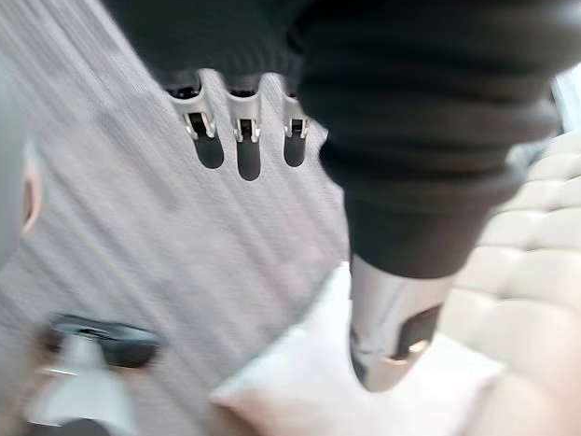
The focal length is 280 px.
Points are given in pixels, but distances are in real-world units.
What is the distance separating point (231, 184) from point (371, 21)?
0.63m

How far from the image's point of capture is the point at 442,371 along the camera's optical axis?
0.49 m

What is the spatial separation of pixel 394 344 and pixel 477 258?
41.32 inches

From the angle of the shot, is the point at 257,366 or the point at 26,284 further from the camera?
the point at 257,366

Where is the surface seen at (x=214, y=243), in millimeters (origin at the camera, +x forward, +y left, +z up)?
(623, 169, -55)

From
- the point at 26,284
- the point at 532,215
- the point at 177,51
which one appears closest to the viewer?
the point at 177,51

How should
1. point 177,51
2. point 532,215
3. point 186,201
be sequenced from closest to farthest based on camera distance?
point 177,51 < point 186,201 < point 532,215

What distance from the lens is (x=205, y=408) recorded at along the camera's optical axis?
560 mm

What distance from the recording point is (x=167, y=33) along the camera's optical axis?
0.07 metres

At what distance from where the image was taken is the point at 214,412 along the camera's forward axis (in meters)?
0.56

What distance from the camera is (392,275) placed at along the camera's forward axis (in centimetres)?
6.4

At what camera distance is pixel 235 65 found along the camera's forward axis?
7.6 cm

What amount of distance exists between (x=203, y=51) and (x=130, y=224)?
568 mm

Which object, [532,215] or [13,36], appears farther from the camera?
[532,215]

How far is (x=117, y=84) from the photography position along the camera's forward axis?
57.8cm

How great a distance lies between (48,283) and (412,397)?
645mm

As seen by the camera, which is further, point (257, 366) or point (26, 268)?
point (257, 366)

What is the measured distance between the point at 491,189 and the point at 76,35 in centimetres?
75.9

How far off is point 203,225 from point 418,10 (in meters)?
0.61

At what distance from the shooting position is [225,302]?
0.61 meters

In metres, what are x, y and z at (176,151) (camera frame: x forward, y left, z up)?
(0.613, 0.243, 0.142)

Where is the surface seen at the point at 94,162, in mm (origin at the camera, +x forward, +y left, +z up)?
(545, 370, 104)

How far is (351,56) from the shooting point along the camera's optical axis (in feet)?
0.17
